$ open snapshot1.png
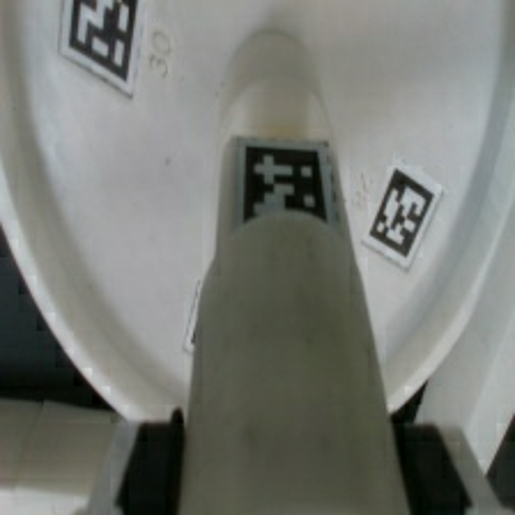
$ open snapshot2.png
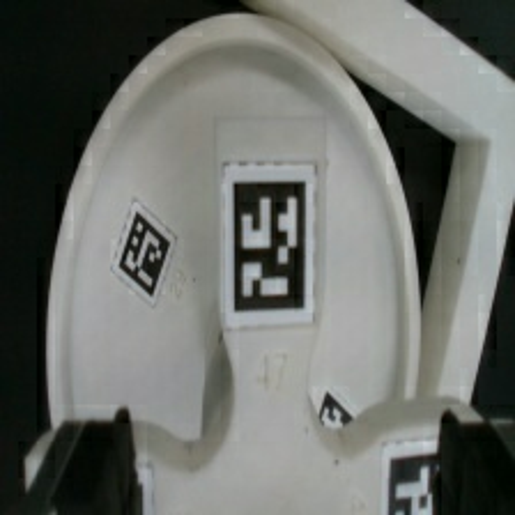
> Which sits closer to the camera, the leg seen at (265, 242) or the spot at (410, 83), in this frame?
leg seen at (265, 242)
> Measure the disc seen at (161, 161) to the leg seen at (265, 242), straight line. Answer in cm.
11.9
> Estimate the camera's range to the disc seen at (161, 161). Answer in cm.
19.8
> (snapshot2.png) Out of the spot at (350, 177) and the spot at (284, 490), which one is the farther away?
spot at (350, 177)
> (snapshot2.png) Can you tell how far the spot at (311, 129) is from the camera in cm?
9.5
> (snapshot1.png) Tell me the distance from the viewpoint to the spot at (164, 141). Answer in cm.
14.2
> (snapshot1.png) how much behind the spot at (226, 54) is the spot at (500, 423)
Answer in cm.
3.6
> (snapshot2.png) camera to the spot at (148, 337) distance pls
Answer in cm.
20.4
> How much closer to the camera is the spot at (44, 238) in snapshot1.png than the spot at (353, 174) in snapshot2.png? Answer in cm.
5.9
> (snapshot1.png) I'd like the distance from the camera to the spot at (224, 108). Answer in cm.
13.2
